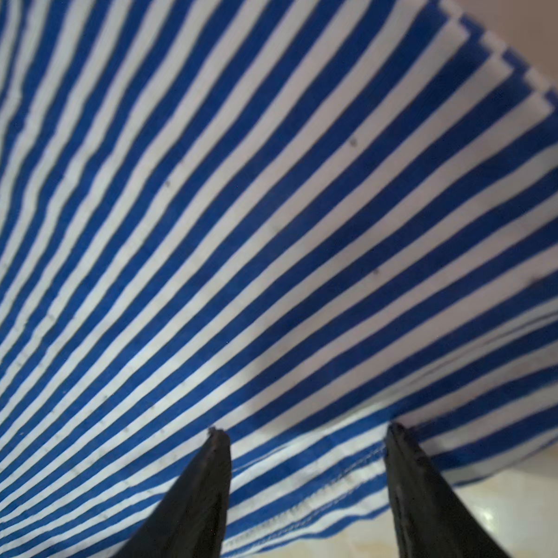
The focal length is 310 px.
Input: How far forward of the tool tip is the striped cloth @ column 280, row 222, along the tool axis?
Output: The striped cloth @ column 280, row 222 is 2.0 centimetres ahead.
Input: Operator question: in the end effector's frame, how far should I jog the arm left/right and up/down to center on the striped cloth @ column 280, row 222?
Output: You'd move 0.6 centimetres left and 5.9 centimetres up.
